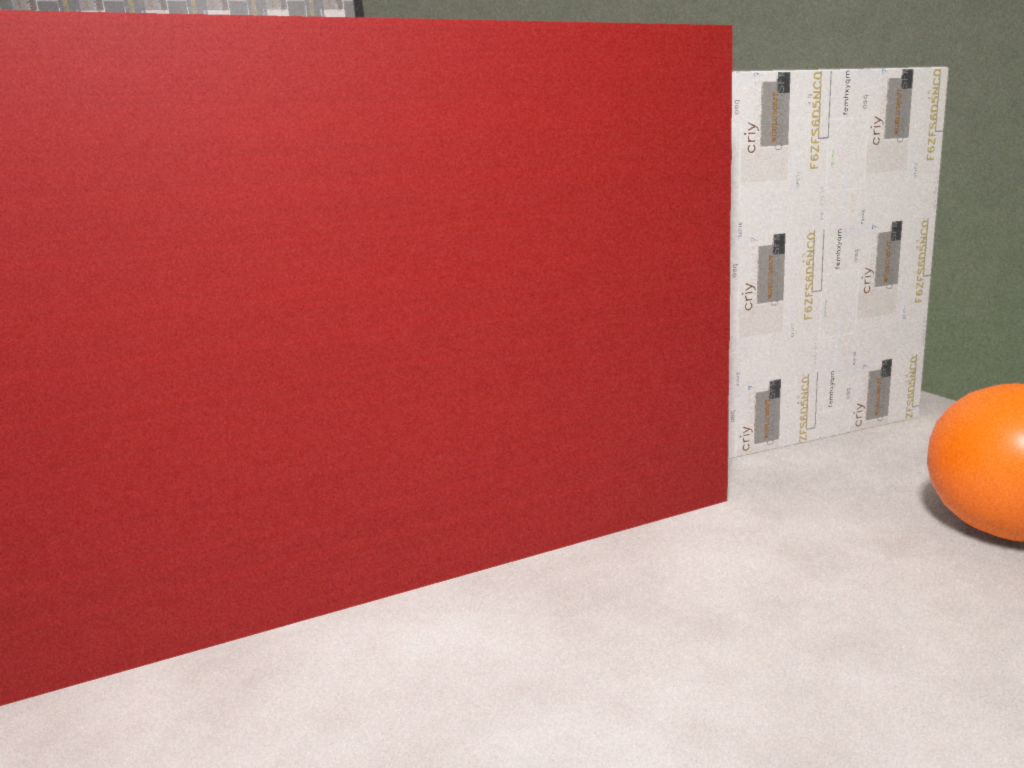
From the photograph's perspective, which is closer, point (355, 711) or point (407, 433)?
point (355, 711)

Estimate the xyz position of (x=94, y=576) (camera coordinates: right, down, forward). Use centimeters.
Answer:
(-14.6, 6.7, 24.7)

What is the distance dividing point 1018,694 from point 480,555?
19.3 centimetres

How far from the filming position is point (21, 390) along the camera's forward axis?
0.226 m

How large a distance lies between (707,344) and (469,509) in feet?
0.442

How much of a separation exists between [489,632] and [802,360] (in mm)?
253

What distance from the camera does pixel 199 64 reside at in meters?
0.226

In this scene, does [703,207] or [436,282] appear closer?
[436,282]

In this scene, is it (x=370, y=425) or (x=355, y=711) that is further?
(x=370, y=425)

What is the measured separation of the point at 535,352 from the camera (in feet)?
0.970

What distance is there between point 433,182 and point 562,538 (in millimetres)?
166

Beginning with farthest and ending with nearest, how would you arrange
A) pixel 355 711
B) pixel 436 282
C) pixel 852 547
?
pixel 852 547 → pixel 436 282 → pixel 355 711

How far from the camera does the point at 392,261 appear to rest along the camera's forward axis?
0.866ft

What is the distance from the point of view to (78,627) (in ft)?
0.815

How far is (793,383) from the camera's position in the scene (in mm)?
412

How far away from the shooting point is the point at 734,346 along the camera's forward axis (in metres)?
0.392

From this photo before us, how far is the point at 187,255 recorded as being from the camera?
0.236 metres

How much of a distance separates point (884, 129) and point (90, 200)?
0.389 metres

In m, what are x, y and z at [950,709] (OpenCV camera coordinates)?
(0.132, 0.098, 0.212)

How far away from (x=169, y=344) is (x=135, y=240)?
35mm

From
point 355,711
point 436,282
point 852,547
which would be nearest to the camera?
point 355,711

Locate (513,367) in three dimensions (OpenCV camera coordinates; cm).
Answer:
(0.1, -0.7, 29.3)

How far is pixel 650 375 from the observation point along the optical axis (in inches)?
12.65
